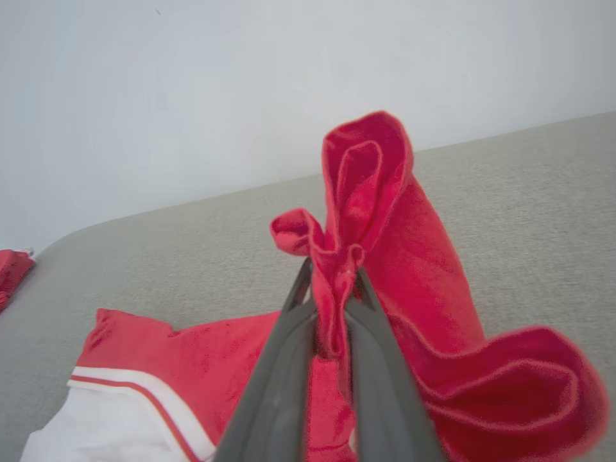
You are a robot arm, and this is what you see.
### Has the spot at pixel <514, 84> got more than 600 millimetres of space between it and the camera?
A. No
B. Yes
A

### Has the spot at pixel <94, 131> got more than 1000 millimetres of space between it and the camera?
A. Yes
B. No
B

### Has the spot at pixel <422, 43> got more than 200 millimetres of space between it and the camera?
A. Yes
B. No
A

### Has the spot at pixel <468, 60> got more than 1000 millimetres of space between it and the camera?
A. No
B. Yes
A

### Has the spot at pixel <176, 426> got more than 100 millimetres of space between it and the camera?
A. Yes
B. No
A

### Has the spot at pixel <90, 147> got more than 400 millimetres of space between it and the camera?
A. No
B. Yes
B

